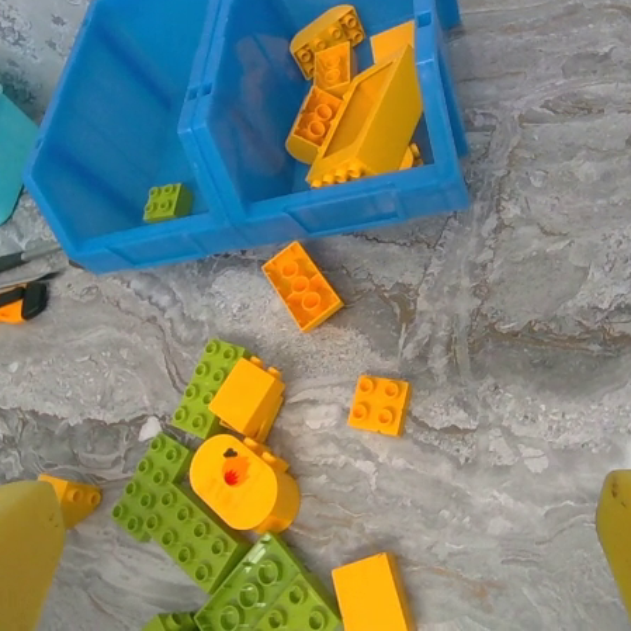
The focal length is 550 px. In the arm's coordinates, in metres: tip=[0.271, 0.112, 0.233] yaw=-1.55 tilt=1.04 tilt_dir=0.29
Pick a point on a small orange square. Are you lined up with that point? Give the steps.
Small orange square: pixel (382, 398)
Going straight down, the gripper lands at: (515, 575)
Gap right in the image ≈ -0.056 m
Gap up in the image ≈ 0.095 m
Image right, in the arm's axes = (cos(yaw), sin(yaw)) = (cos(-1.55), sin(-1.55)) = (0.021, -1.000)
Image up, in the arm's axes = (-sin(yaw), cos(yaw)) = (1.000, 0.021)
Move = gap right * image right + gap up * image up = -0.056 * (0.021, -1.000) + 0.095 * (1.000, 0.021) = (0.094, 0.058) m
Target = tip + move = (0.271, 0.112) + (0.094, 0.058) = (0.365, 0.170) m
Distance to move = sqrt(0.094^2 + 0.058^2) = 0.110 m
Lined up (within 0.02 m)? 0.110 >= 0.02, so no
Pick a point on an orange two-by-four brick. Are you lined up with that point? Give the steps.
Orange two-by-four brick: pixel (304, 290)
Going straight down, the gripper lands at: (515, 575)
Gap right in the image ≈ -0.100 m
Gap up in the image ≈ 0.172 m
Image right, in the arm's axes = (cos(yaw), sin(yaw)) = (cos(-1.55), sin(-1.55)) = (0.021, -1.000)
Image up, in the arm's axes = (-sin(yaw), cos(yaw)) = (1.000, 0.021)
Move = gap right * image right + gap up * image up = -0.100 * (0.021, -1.000) + 0.172 * (1.000, 0.021) = (0.170, 0.104) m
Target = tip + move = (0.271, 0.112) + (0.170, 0.104) = (0.441, 0.216) m
Distance to move = sqrt(0.170^2 + 0.104^2) = 0.199 m
Lined up (within 0.02 m)? 0.199 >= 0.02, so no
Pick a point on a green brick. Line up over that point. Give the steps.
Green brick: pixel (196, 419)
Going straight down, the gripper lands at: (515, 575)
Gap right in the image ≈ -0.178 m
Gap up in the image ≈ 0.096 m
Image right, in the arm's axes = (cos(yaw), sin(yaw)) = (cos(-1.55), sin(-1.55)) = (0.021, -1.000)
Image up, in the arm's axes = (-sin(yaw), cos(yaw)) = (1.000, 0.021)
Move = gap right * image right + gap up * image up = -0.178 * (0.021, -1.000) + 0.096 * (1.000, 0.021) = (0.092, 0.180) m
Target = tip + move = (0.271, 0.112) + (0.092, 0.180) = (0.363, 0.292) m
Distance to move = sqrt(0.092^2 + 0.180^2) = 0.202 m
Lined up before the move (within 0.02 m)? 0.202 >= 0.02, so no
